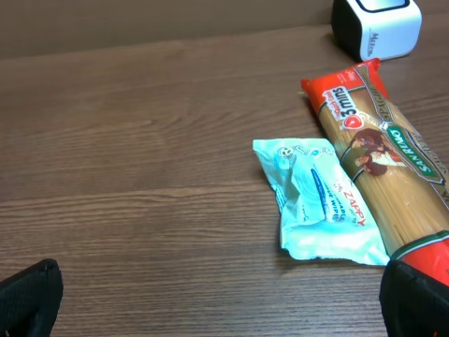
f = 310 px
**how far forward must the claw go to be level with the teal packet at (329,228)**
4.7 inches

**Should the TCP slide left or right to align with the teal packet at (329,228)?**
right

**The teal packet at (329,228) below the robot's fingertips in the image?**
no

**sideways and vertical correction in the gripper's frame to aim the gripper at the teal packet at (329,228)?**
3.5 inches right, 2.9 inches down

